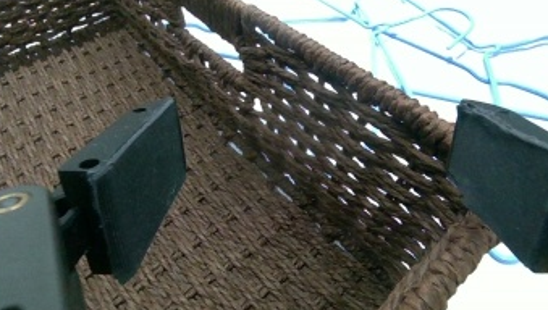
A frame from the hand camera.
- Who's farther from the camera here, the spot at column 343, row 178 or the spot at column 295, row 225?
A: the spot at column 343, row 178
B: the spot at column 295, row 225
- B
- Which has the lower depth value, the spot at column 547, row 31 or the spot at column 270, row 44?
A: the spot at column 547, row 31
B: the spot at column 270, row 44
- B
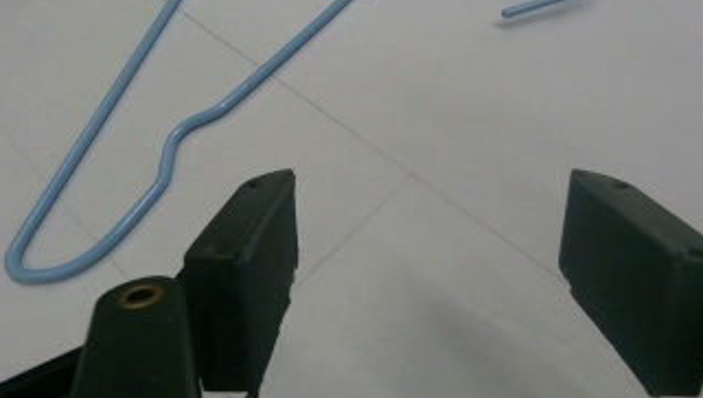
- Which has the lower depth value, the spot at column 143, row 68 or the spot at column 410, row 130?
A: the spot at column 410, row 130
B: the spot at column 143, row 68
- A
